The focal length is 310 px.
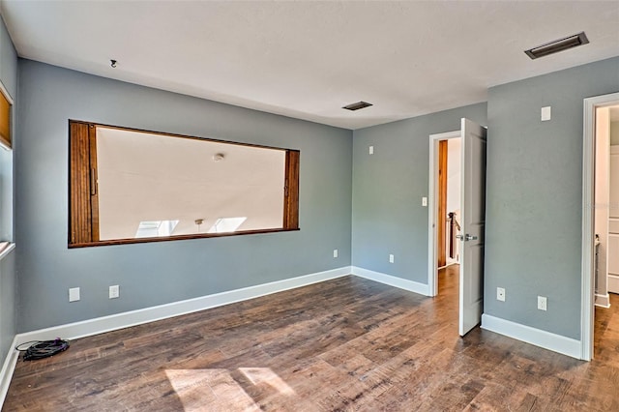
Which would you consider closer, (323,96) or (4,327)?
(4,327)

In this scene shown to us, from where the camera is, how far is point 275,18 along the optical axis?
1865 mm

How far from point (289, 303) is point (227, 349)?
3.98ft

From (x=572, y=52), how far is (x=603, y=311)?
9.53 feet

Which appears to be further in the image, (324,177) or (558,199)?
(324,177)

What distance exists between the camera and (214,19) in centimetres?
189

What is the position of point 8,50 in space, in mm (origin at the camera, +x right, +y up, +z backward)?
(-2033, 1048, -2092)

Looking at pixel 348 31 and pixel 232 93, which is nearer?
pixel 348 31

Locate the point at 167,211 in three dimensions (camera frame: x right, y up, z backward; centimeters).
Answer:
(-148, -6, -323)

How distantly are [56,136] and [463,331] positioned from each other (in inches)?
156

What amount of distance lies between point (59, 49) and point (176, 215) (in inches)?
65.4

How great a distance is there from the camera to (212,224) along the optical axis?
3.58 meters

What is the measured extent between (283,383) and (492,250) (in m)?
2.28

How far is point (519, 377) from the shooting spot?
87.5 inches

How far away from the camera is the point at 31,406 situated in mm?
1872

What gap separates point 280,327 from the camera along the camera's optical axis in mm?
3062

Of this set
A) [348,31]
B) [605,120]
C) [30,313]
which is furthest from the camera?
[605,120]

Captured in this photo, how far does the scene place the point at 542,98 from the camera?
8.75 feet

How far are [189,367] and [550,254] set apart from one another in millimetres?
3088

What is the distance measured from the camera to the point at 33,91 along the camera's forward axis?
8.24 ft

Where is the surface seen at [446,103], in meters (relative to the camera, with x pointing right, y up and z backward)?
(1.56, 1.17, -3.53)

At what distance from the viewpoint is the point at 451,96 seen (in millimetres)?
3289

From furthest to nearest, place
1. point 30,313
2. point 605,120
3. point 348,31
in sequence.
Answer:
1. point 605,120
2. point 30,313
3. point 348,31
